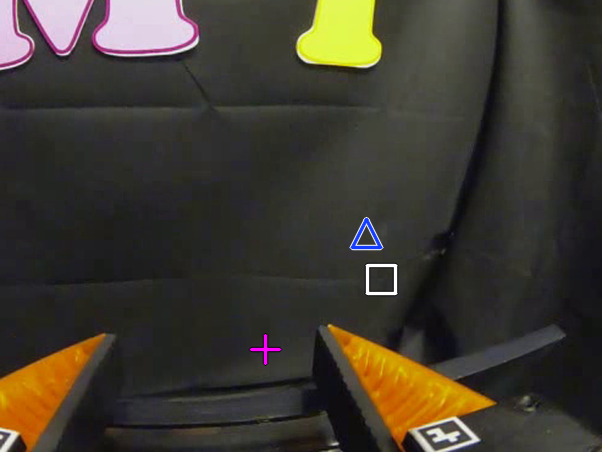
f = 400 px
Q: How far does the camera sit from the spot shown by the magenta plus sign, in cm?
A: 83.4 centimeters
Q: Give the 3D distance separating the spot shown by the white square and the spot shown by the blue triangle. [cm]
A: 14.2 centimeters
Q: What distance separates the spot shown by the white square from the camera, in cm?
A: 84.1 centimeters
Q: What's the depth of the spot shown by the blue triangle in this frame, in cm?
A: 76.8 centimeters
